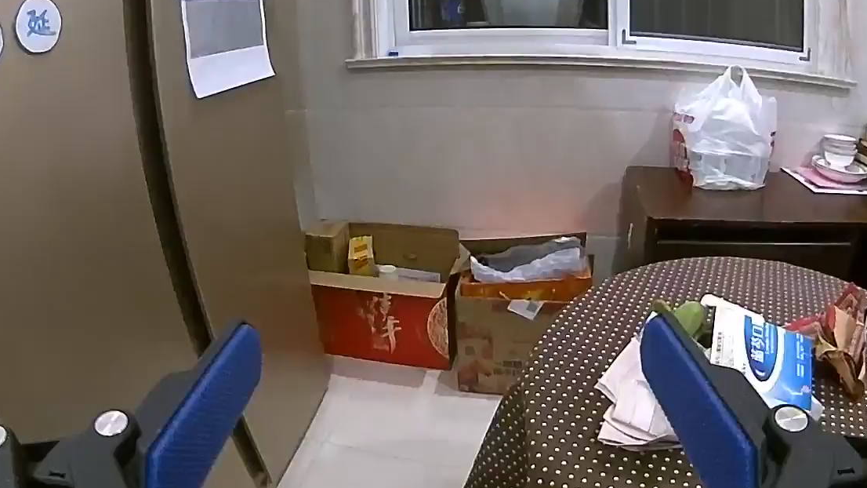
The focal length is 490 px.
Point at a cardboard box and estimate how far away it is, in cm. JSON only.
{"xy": [368, 318], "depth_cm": 146.6}
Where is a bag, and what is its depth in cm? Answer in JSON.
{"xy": [720, 124], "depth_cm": 110.3}
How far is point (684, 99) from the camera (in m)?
1.275
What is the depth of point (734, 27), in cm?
129.5
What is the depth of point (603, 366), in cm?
47.0
